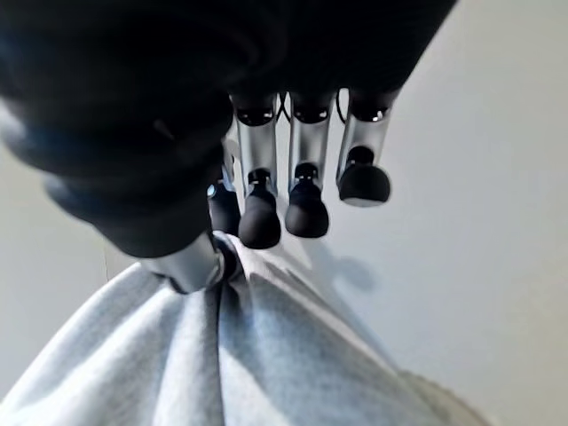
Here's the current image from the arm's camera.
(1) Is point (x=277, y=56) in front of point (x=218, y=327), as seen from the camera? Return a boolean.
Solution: true
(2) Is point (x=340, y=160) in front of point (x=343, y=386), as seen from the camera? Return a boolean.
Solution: false
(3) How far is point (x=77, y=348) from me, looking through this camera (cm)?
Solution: ~8.1 cm
